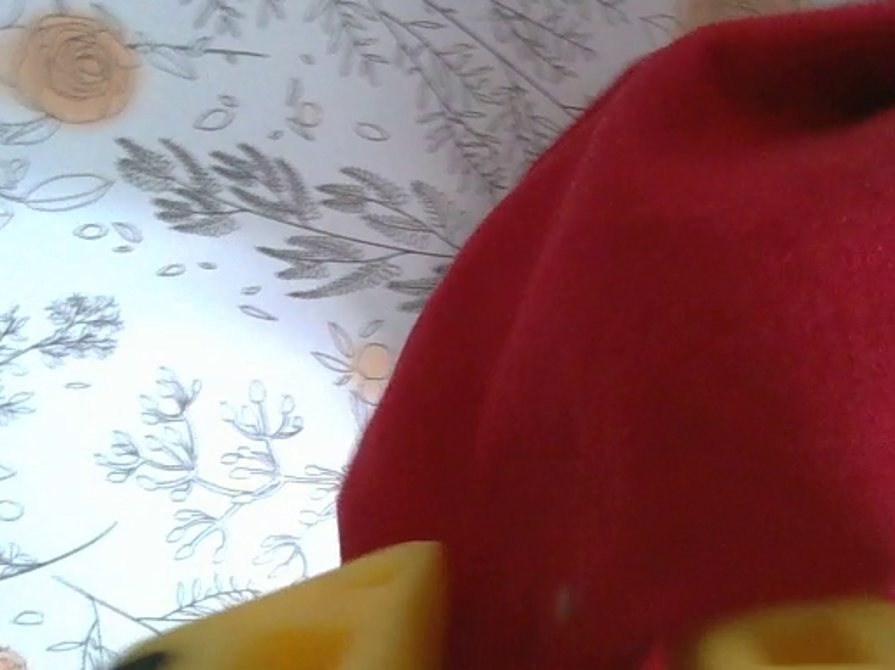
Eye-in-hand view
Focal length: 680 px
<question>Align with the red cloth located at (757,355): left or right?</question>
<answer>right</answer>
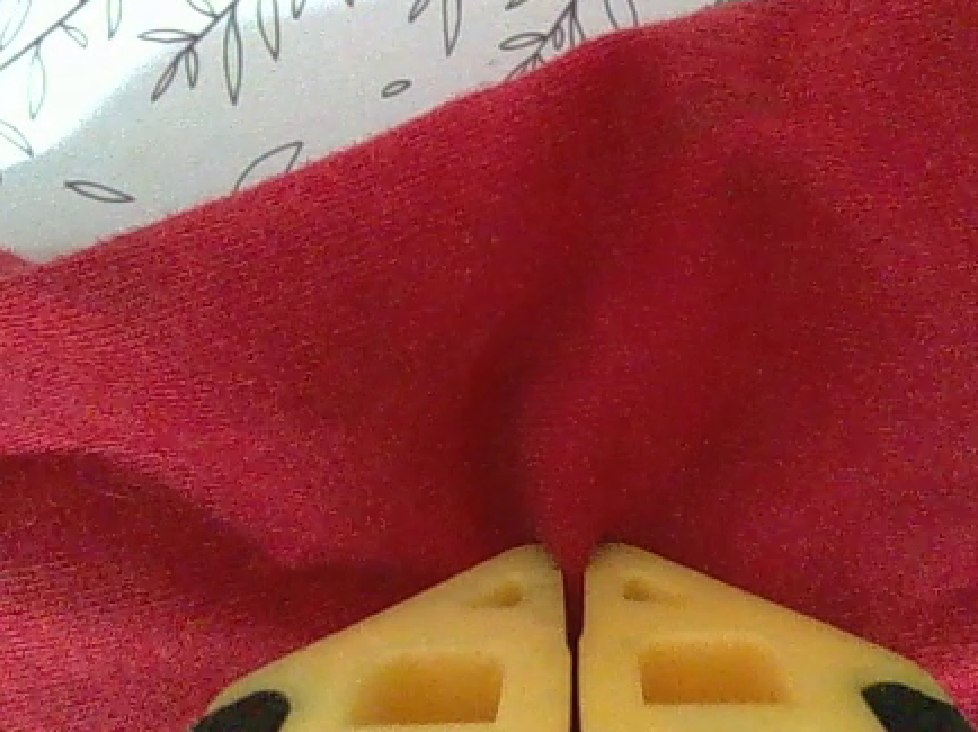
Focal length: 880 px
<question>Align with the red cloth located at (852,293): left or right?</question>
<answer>right</answer>
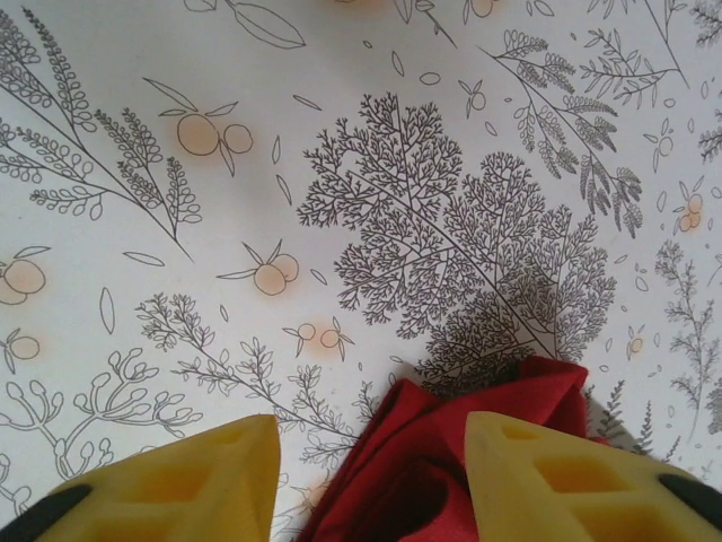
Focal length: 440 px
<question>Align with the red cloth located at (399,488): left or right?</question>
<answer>right</answer>
